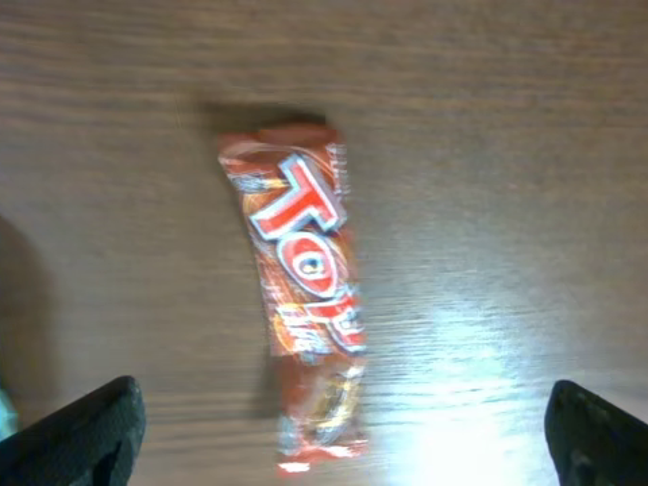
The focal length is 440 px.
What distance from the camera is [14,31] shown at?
17.1 centimetres

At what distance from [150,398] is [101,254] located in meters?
0.077

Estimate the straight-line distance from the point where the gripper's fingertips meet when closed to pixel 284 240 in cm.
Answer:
9.7

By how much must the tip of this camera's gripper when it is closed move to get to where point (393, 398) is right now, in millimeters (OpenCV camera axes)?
(35, 52, 146)

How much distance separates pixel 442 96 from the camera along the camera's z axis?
199mm

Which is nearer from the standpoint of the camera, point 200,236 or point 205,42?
point 205,42

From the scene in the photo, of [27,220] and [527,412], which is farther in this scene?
[527,412]

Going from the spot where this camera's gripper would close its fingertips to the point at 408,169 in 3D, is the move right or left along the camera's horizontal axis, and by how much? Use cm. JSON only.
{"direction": "right", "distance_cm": 3.6}

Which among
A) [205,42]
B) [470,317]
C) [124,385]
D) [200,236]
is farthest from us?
[470,317]

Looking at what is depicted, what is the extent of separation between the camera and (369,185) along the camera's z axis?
0.676 feet

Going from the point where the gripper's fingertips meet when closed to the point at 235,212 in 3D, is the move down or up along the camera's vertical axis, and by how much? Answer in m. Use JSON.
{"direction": "up", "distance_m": 0.048}

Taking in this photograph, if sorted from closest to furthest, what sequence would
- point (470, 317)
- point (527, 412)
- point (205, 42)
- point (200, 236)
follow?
1. point (205, 42)
2. point (200, 236)
3. point (470, 317)
4. point (527, 412)

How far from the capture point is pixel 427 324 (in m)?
0.231

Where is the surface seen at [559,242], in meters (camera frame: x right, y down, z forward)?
(0.126, 0.000, 0.228)

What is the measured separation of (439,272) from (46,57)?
196 mm

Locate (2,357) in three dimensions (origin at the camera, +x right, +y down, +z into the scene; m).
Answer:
(-0.148, 0.052, 0.206)

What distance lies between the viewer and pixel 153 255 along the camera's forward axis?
202 millimetres

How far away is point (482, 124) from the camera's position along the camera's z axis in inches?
8.07

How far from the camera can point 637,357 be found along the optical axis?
258 mm

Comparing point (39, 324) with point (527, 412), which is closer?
point (39, 324)

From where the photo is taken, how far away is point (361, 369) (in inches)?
9.12

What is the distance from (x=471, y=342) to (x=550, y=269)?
5.8 cm

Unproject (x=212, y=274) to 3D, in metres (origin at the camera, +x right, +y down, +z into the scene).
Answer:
(-0.052, 0.015, 0.208)

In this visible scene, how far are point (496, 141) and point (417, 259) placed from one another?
0.227ft

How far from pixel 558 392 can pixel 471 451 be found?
19.9 centimetres

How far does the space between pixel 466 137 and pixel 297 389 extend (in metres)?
0.147

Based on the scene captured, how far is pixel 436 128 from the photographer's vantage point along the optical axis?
20.3 cm
